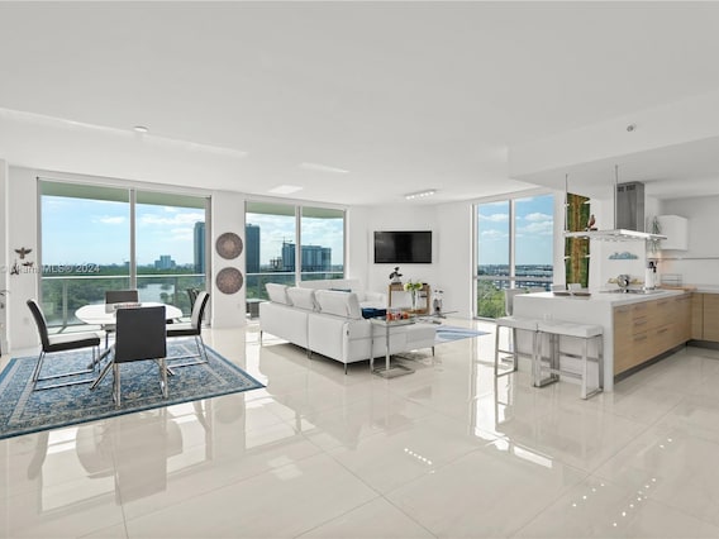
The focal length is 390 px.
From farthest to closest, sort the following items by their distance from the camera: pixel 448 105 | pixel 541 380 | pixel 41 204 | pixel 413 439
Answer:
1. pixel 41 204
2. pixel 541 380
3. pixel 448 105
4. pixel 413 439

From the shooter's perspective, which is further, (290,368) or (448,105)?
(290,368)

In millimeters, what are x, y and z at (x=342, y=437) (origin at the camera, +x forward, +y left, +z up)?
(2952, 131, -1260)

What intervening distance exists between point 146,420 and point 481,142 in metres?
4.49

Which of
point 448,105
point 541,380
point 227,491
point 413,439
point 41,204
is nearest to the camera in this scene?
point 227,491

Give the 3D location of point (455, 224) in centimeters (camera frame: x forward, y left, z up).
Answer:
(945, -226, 106)

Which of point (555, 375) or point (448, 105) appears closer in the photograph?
point (448, 105)

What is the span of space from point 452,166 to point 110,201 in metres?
5.87

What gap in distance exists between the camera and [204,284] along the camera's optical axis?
25.9 feet

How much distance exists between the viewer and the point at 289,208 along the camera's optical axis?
905 cm

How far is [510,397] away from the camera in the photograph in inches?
153

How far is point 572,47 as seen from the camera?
2650 mm

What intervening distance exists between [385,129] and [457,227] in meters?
5.56

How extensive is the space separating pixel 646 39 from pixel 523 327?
8.99ft

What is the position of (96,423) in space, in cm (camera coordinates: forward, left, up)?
(312, 214, -125)

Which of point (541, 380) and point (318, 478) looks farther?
point (541, 380)

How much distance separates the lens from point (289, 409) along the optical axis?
11.5 ft

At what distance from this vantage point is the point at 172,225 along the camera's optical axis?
7.48m

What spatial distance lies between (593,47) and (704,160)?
2.49 metres

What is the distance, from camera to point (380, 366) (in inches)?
197

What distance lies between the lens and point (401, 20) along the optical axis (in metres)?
2.34

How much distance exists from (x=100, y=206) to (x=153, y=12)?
5.64 metres

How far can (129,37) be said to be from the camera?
244cm
